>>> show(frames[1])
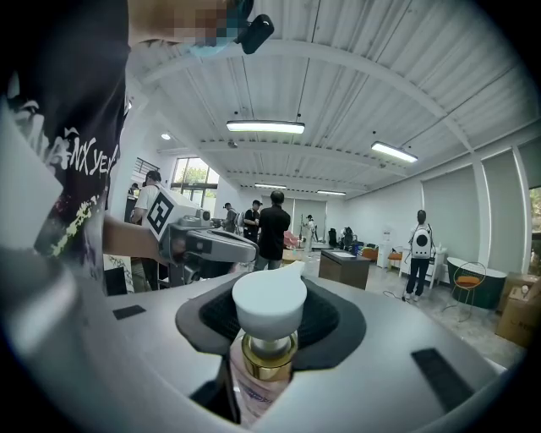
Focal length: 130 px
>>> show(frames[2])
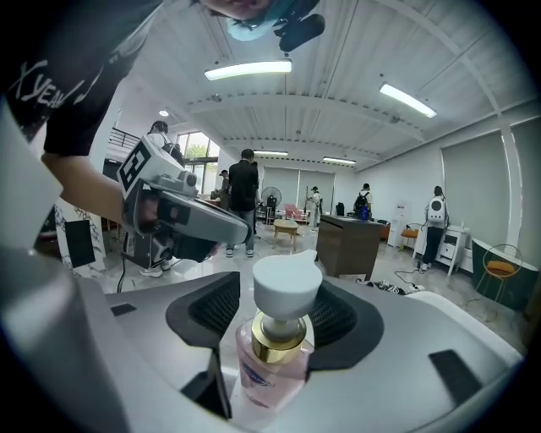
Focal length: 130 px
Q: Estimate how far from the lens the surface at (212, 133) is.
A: Approx. 3.33 meters.
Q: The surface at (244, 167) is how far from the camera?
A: Approx. 1.72 meters.
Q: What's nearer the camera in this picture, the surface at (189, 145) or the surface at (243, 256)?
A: The surface at (243, 256).
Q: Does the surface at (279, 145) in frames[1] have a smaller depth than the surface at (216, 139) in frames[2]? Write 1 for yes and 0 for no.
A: 1
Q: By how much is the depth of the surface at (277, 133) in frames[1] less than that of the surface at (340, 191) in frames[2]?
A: 2.80 meters.
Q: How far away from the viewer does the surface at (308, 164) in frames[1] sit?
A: Approx. 3.52 meters.
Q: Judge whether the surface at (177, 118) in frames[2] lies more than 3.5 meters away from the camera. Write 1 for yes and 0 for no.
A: 1
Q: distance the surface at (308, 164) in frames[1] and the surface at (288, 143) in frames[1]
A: Approx. 1.16 meters.
